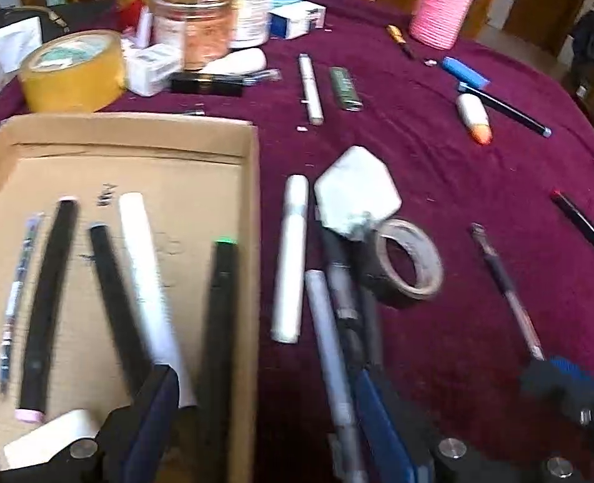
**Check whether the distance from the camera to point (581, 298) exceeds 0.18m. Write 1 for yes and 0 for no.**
1

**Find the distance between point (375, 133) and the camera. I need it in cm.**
34.8cm

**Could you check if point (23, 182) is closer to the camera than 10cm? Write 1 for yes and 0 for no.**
0

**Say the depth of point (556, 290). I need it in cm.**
27.5cm

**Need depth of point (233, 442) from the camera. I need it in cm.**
14.7cm

